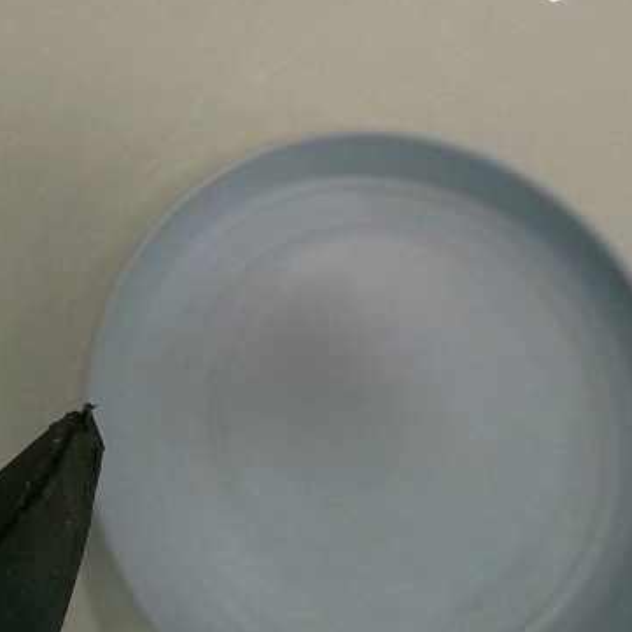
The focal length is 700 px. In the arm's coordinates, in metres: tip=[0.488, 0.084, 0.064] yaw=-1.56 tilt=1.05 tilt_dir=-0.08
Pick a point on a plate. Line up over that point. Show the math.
Plate: at (380, 384)
Where the gripper would land: (248, 533)
Offset right in the picture ≈ 0.044 m
Offset up in the picture ≈ 0.051 m
Picture right, in the arm's axes = (cos(yaw), sin(yaw)) = (cos(-1.56), sin(-1.56)) = (0.011, -1.000)
Picture up, in the arm's axes = (-sin(yaw), cos(yaw)) = (1.000, 0.011)
Move = offset right × picture right + offset up × picture up = 0.044 × (0.011, -1.000) + 0.051 × (1.000, 0.011) = (0.051, -0.043) m
Target = tip + move = (0.488, 0.084) + (0.051, -0.043) = (0.539, 0.041) m
Length of the move = √(0.051² + (-0.043)²) = 0.067 m
Lined up to begin with (within 0.02 m)? 0.067 ≥ 0.02, so no
